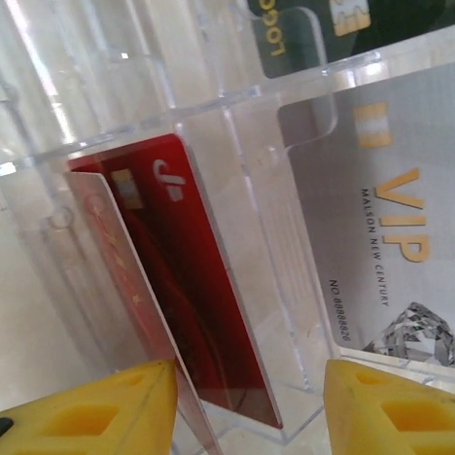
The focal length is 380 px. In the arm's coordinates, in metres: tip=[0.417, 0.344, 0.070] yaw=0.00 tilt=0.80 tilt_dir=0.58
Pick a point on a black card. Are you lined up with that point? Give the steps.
Black card: at (375, 16)
Spot straight below the gripper: (210, 358)
Offset right in the picture: about 0.018 m
Offset up in the picture: about 0.085 m
Picture right, in the arm's axes = (cos(yaw), sin(yaw)) = (cos(0.00), sin(0.00)) = (1.000, 0.000)
Picture up, in the arm's axes = (-sin(yaw), cos(yaw)) = (0.000, 1.000)
Move = offset right * picture right + offset up * picture up = 0.018 * (1.000, 0.000) + 0.085 * (0.000, 1.000) = (0.018, 0.085) m
New position = tip + move = (0.417, 0.344) + (0.018, 0.085) = (0.435, 0.429) m
Length of the move = sqrt(0.018^2 + 0.085^2) = 0.087 m
Lined up (within 0.02 m)? 0.087 >= 0.02, so no
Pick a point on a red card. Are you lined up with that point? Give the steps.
Red card: at (195, 288)
Spot straight below the gripper: (210, 358)
Offset right in the picture: about -0.006 m
Offset up in the picture: about 0.021 m
Picture right, in the arm's axes = (cos(yaw), sin(yaw)) = (cos(0.00), sin(0.00)) = (1.000, 0.000)
Picture up, in the arm's axes = (-sin(yaw), cos(yaw)) = (0.000, 1.000)
Move = offset right * picture right + offset up * picture up = -0.006 * (1.000, 0.000) + 0.021 * (0.000, 1.000) = (-0.006, 0.021) m
New position = tip + move = (0.417, 0.344) + (-0.006, 0.021) = (0.411, 0.365) m
Length of the move = sqrt((-0.006)^2 + 0.021^2) = 0.022 m
Lined up (within 0.02 m)? 0.022 >= 0.02, so no
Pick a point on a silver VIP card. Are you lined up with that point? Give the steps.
Silver VIP card: at (404, 220)
Spot straight below the gripper: (210, 358)
Offset right in the picture: about 0.038 m
Offset up in the picture: about 0.038 m
Picture right, in the arm's axes = (cos(yaw), sin(yaw)) = (cos(0.00), sin(0.00)) = (1.000, 0.000)
Picture up, in the arm's axes = (-sin(yaw), cos(yaw)) = (0.000, 1.000)
Move = offset right * picture right + offset up * picture up = 0.038 * (1.000, 0.000) + 0.038 * (0.000, 1.000) = (0.038, 0.038) m
New position = tip + move = (0.417, 0.344) + (0.038, 0.038) = (0.455, 0.382) m
Length of the move = sqrt(0.038^2 + 0.038^2) = 0.054 m
Lined up (within 0.02 m)? 0.054 >= 0.02, so no
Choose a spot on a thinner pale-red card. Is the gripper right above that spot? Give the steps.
Thinner pale-red card: at (118, 254)
Spot straight below the gripper: (210, 358)
Offset right in the picture: about -0.016 m
Offset up in the picture: about 0.028 m
Picture right, in the arm's axes = (cos(yaw), sin(yaw)) = (cos(0.00), sin(0.00)) = (1.000, 0.000)
Picture up, in the arm's axes = (-sin(yaw), cos(yaw)) = (0.000, 1.000)
Move = offset right * picture right + offset up * picture up = -0.016 * (1.000, 0.000) + 0.028 * (0.000, 1.000) = (-0.016, 0.028) m
New position = tip + move = (0.417, 0.344) + (-0.016, 0.028) = (0.401, 0.372) m
Length of the move = sqrt((-0.016)^2 + 0.028^2) = 0.032 m
Lined up (within 0.02 m)? 0.032 >= 0.02, so no
